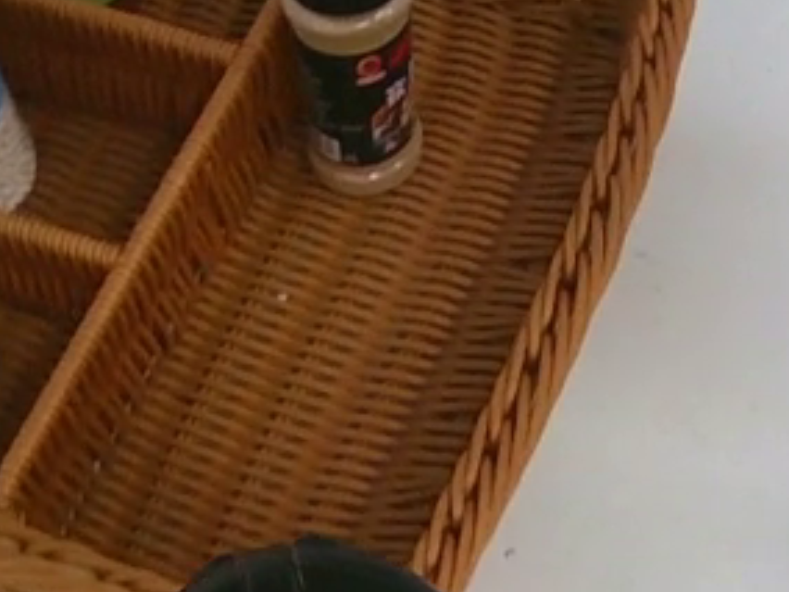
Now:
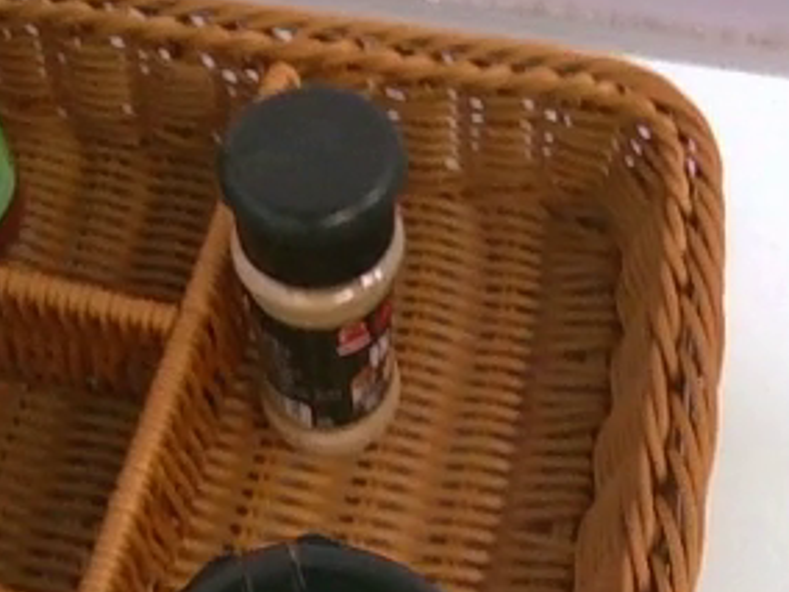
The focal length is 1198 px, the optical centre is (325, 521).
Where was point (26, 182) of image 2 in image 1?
out of view
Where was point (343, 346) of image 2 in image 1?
[361, 77]
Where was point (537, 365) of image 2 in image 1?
[541, 143]
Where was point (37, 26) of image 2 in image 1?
out of view
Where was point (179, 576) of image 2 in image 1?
[221, 277]
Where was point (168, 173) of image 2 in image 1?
out of view
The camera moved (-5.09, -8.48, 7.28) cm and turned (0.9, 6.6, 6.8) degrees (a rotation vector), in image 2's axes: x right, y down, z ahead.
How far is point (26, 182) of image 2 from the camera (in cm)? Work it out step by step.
Match in image 1: out of view, so can't triangulate
Estimated depth: about 38.9 cm
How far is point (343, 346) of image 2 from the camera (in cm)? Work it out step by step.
Match in image 1: (361, 77)
Lens distortion: small
Without the rotation = (361, 77) rotated by (-0.9, -6.6, -6.8) degrees = (171, 103)
Disparity in y = 103 - 346 = -243 px
Pixels from centre = 103 - 521 = -418 px
Depth = (focal length * move down - pixels from centre * move ahead) / disparity = (1198 * (-8.48) - (-418) * 7.28) / (-243) = (-10159.04 - (-3043.04)) / (-243) = -7116 / (-243) = 29.3 cm
